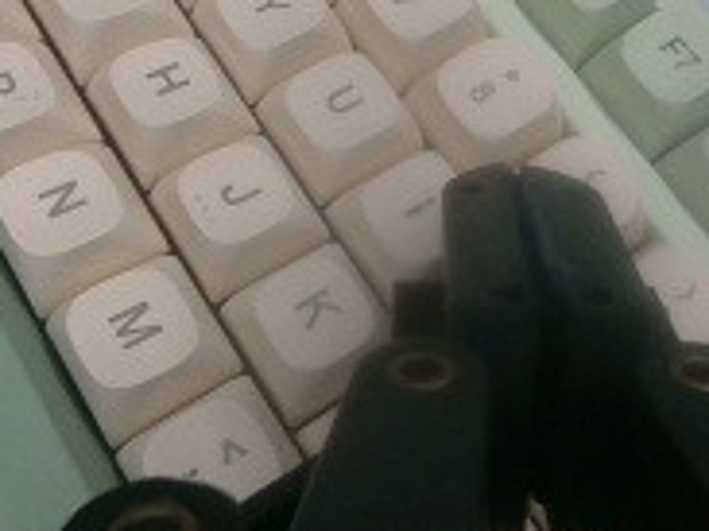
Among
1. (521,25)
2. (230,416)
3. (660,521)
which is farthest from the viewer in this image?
(521,25)

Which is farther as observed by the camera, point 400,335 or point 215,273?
point 215,273

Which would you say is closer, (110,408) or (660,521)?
(660,521)

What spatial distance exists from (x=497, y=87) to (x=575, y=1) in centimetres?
2.1

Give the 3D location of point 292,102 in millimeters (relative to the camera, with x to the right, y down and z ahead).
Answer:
(-8, -22, 115)

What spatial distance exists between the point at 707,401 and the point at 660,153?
0.06m

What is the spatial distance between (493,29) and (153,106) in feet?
0.17

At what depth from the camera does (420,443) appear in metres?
0.06

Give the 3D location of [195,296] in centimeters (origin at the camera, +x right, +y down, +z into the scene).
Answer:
(-1.9, 0.4, 10.7)

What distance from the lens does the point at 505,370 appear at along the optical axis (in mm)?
76

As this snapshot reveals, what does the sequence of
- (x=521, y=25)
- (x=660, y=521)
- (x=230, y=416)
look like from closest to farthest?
(x=660, y=521), (x=230, y=416), (x=521, y=25)

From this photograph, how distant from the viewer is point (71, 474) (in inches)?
3.80

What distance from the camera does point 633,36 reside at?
11.9cm

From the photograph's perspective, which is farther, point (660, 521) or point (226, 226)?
point (226, 226)

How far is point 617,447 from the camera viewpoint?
0.07 meters

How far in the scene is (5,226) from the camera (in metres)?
0.11

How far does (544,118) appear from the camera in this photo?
0.11m

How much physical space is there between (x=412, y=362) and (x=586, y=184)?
41 mm

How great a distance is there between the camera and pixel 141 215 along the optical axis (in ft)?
0.36

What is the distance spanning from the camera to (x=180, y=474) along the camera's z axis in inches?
3.76

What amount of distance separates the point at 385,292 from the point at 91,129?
0.04m

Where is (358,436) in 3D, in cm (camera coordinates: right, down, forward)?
(0.1, 1.3, 6.4)

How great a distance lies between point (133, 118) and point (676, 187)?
76 mm
